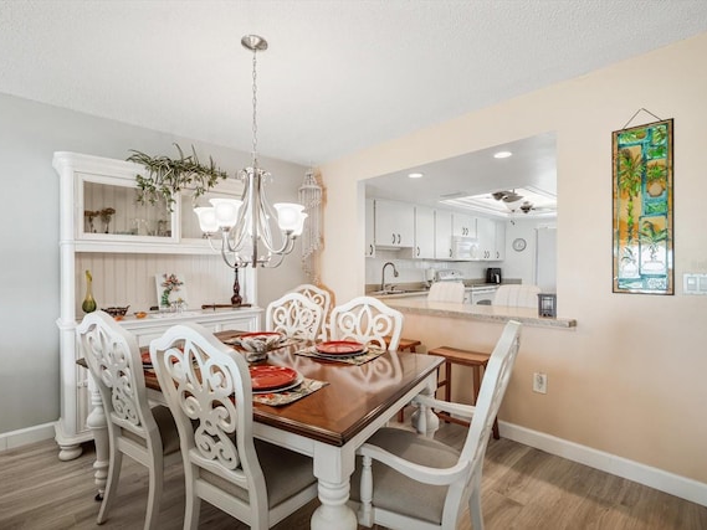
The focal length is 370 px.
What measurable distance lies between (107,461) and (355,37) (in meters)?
2.60

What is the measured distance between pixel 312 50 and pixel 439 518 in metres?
2.21

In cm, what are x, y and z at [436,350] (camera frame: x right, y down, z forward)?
(65, 68, 292)

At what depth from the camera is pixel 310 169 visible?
421 cm

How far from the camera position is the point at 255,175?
195cm

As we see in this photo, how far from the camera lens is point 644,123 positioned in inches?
83.2

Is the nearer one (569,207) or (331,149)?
(569,207)

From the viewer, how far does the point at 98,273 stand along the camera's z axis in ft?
9.07

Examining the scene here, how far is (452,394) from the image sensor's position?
124 inches

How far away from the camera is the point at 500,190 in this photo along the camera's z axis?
4440 millimetres

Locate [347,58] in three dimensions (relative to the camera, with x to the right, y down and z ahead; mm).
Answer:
(-39, -1179, 2098)

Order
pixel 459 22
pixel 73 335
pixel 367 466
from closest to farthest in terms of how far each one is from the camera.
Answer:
pixel 367 466, pixel 459 22, pixel 73 335

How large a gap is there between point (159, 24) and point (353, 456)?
82.7 inches

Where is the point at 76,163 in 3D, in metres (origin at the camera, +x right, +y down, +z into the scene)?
(-1.86, -0.68, 2.38)

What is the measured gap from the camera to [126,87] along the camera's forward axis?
236 cm

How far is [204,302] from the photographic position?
3382 millimetres

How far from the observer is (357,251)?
3.77m

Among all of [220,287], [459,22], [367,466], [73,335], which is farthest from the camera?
[220,287]

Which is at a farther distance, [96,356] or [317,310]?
[317,310]

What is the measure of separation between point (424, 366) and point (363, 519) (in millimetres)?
710

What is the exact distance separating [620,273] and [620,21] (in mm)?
1315

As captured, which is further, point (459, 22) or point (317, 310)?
point (317, 310)

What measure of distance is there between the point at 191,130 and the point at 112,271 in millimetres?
1348
